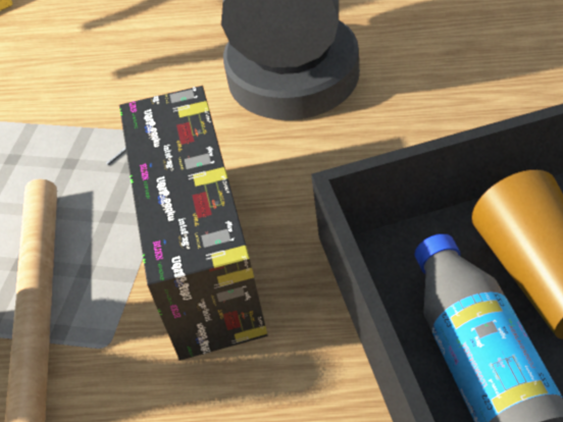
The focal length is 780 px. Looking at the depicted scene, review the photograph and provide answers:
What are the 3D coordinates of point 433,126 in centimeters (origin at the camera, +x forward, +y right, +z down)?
(68.0, 13.4, -7.4)

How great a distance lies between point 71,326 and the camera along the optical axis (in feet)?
1.933

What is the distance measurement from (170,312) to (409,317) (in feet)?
0.557

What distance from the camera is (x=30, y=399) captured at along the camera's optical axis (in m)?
0.528

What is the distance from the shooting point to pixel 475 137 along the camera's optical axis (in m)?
0.565

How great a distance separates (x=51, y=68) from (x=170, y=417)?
15.97 inches

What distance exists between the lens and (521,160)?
600mm

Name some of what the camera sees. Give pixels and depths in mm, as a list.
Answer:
- box [190, 224]: 512 mm

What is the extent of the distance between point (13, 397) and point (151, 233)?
0.143 meters

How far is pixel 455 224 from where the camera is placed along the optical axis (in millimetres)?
606

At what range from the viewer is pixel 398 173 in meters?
0.570

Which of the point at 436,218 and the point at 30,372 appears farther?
the point at 436,218

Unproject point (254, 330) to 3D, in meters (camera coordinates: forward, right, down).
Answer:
(0.554, -0.019, 0.084)

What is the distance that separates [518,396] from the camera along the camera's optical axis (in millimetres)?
455

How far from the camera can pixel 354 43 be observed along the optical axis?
710 millimetres

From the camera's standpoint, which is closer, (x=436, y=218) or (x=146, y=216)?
(x=146, y=216)

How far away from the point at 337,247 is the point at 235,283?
0.077 m
